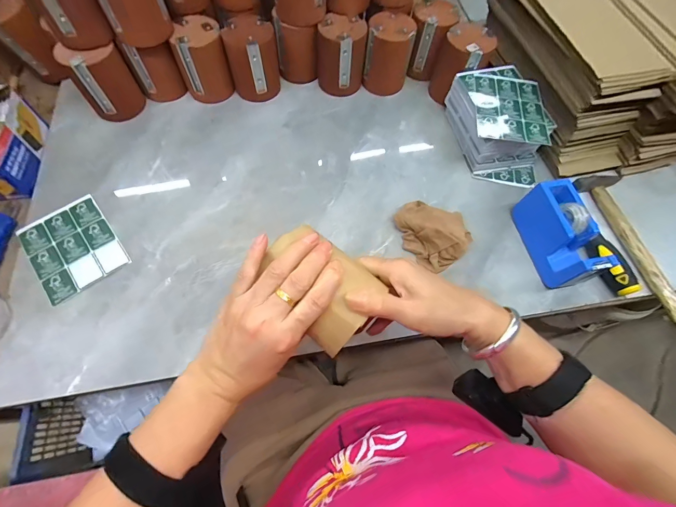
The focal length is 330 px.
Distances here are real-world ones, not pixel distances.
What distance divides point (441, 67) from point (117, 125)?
1.785 ft

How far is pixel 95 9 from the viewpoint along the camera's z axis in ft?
1.416

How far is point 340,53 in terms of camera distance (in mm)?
519

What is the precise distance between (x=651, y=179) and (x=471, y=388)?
1.592ft

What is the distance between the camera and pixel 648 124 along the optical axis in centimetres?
47.1

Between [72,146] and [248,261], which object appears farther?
[72,146]

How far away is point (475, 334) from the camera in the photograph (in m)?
0.288

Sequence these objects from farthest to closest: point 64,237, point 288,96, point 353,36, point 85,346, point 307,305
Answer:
point 288,96, point 353,36, point 64,237, point 85,346, point 307,305

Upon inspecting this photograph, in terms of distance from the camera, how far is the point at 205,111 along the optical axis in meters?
0.554

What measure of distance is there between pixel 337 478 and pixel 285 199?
1.142 feet

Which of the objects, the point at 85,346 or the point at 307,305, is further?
the point at 85,346

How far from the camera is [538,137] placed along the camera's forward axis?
46.4cm

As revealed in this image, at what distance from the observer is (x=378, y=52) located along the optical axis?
0.529 meters

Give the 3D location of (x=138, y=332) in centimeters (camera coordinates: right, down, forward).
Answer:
(-24.3, 9.6, 39.7)

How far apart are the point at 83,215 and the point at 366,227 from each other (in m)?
0.403

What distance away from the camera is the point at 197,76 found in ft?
1.696

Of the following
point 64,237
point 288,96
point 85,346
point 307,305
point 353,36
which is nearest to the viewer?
point 307,305

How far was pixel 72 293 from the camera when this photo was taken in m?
0.415

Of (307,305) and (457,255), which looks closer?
(307,305)

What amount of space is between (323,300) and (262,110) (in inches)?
16.52

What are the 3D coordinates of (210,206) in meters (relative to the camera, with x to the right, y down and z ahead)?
(-0.186, -0.069, 0.475)

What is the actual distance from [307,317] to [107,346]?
0.941ft

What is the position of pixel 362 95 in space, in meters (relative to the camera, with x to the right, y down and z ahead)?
(0.045, -0.285, 0.590)
